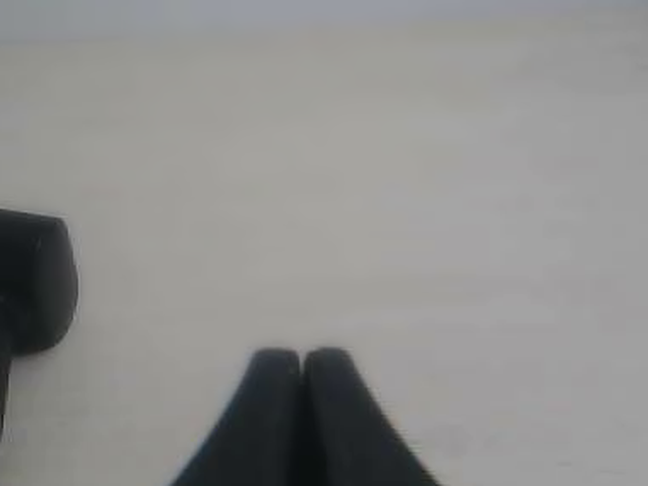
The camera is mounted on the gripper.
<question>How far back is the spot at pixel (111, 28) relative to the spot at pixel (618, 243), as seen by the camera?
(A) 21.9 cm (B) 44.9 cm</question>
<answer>A</answer>
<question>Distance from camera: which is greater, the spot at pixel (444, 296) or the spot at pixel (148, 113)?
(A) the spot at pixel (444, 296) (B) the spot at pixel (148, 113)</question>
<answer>B</answer>
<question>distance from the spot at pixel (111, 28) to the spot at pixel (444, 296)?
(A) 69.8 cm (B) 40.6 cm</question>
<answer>B</answer>
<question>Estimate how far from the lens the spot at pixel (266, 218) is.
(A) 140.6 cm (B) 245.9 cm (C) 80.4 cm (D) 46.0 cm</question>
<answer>D</answer>
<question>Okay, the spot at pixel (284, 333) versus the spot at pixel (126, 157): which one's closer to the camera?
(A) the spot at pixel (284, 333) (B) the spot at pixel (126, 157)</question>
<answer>A</answer>
